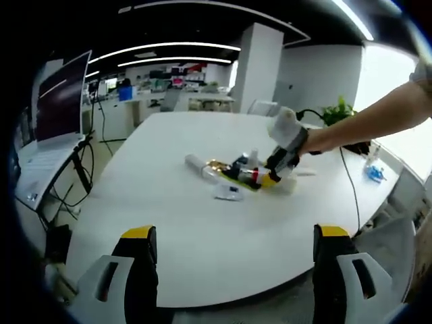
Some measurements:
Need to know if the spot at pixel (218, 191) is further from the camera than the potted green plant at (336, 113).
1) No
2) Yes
1
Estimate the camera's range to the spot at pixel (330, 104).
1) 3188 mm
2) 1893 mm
2
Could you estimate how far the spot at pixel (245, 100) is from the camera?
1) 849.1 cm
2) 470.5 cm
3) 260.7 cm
3
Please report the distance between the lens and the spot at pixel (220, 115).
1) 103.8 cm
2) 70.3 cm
1
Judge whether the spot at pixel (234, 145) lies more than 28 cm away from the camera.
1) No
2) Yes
2
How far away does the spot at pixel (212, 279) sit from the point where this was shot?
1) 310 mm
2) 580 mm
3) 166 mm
3
